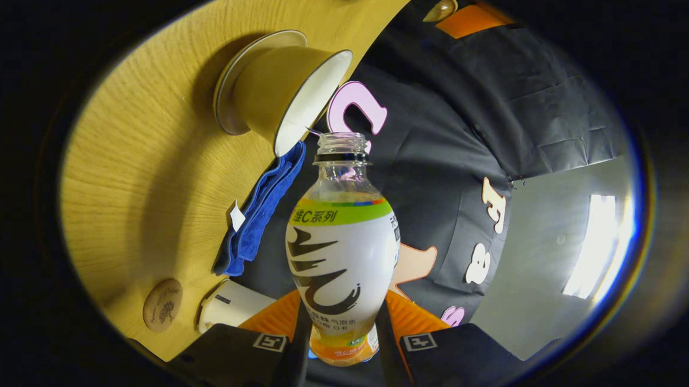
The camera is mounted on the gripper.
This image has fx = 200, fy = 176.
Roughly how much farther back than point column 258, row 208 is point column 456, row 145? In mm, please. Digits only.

415

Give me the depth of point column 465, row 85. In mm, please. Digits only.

638

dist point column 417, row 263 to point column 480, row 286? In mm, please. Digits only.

667

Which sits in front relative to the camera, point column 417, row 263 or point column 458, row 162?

point column 417, row 263

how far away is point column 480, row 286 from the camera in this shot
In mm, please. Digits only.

845

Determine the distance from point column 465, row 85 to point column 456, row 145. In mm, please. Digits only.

363

